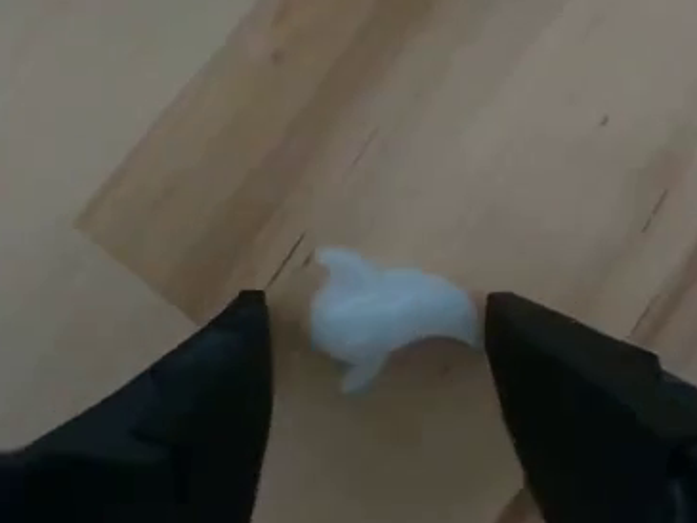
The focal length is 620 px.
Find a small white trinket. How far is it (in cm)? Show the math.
Pixel: (377, 321)
Opposite edges: (311, 331), (448, 279)
Apparent size = sqrt((448 - 311)^2 + (331 - 279)^2) = 147 px
Real size ≈ 2.6 cm
Depth = focal length * real size / apparent size = 620 * 2.6 / 147 = 11.0 cm
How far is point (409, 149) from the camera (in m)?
0.111
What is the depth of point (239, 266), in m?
0.107
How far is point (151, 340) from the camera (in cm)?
10.5
